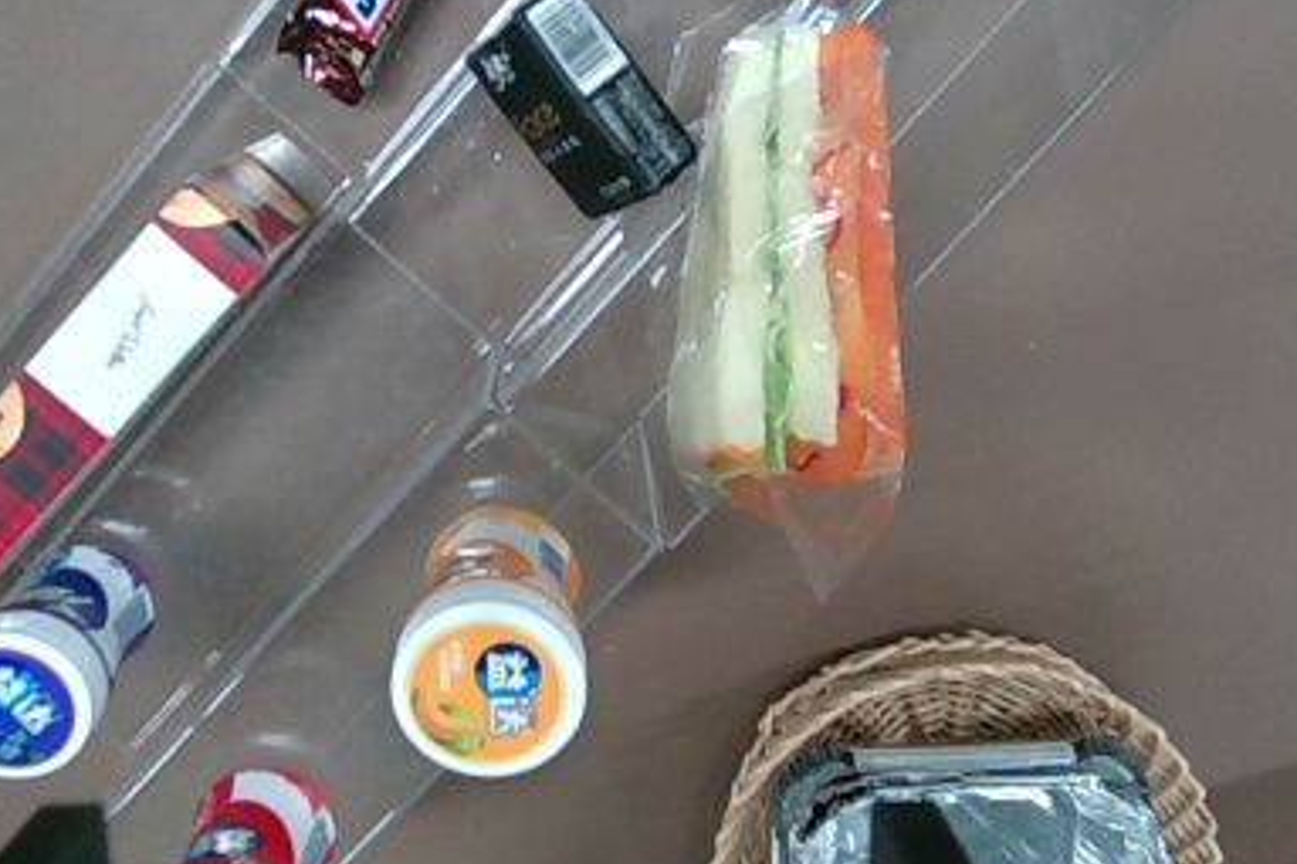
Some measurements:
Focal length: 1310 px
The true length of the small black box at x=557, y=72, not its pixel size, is 7.0 centimetres.
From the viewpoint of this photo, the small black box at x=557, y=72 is 40.9 centimetres away.
